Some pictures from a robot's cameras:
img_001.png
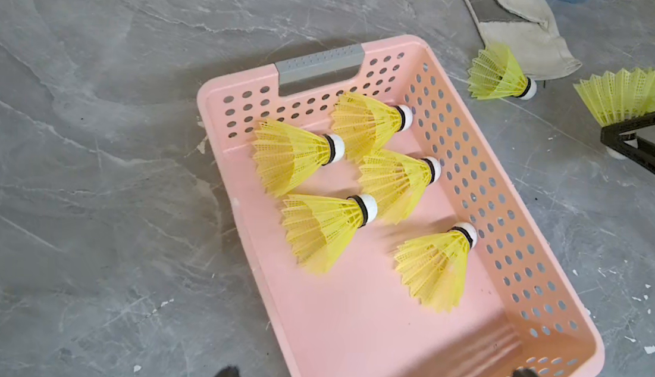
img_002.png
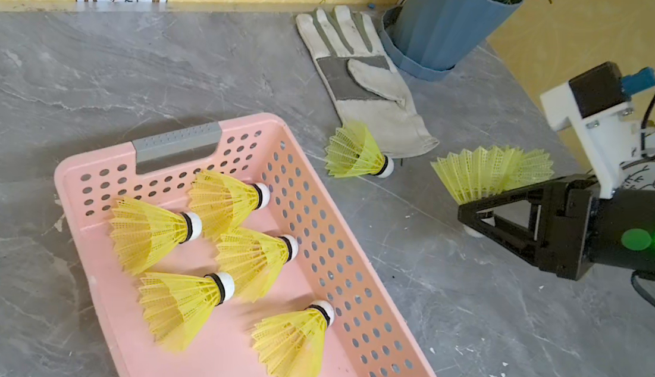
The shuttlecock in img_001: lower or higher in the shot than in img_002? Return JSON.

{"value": "higher"}

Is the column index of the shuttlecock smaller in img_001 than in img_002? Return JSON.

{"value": "no"}

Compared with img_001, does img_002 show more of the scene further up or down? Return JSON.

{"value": "up"}

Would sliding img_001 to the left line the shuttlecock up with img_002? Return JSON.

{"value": "yes"}

